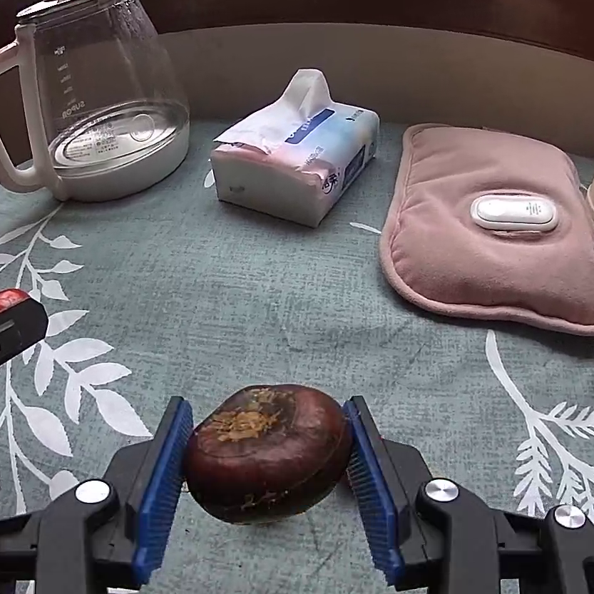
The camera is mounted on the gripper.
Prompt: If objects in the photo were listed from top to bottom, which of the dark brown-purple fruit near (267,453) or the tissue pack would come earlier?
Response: the tissue pack

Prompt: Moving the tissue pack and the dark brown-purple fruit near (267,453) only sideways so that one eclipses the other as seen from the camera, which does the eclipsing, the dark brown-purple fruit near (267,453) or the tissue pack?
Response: the dark brown-purple fruit

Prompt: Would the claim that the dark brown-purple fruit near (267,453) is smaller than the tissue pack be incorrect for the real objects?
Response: no

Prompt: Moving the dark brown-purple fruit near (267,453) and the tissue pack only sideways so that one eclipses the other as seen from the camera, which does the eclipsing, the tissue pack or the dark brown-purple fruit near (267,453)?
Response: the dark brown-purple fruit

